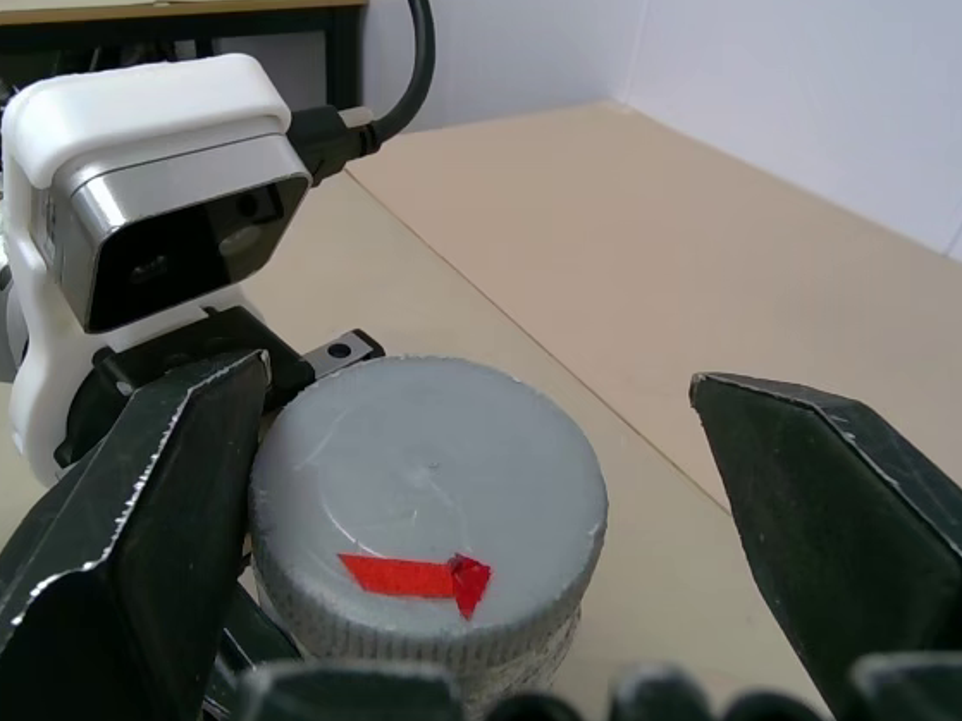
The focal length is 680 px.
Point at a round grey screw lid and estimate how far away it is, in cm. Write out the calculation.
Pixel: (427, 518)
Opposite edges: (256, 457), (589, 584)
Apparent size = √((589 − 256)² + (584 − 457)²) = 356 px
True size ≈ 4.5 cm
Depth = focal length × true size ÷ apparent size = 680 × 4.5 ÷ 356 = 8.6 cm
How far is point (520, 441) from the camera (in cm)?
9.3
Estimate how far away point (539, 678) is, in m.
0.086
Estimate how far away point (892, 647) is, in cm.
6.3
